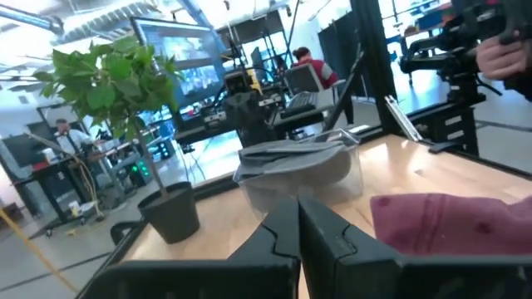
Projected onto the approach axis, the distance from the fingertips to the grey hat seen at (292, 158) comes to 35.5 centimetres.
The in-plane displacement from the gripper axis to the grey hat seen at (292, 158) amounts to 3.1 centimetres to the right and 12.0 centimetres down.
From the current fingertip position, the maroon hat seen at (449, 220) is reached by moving 11.9 centimetres to the right, 5.6 centimetres down and 6.7 centimetres forward.
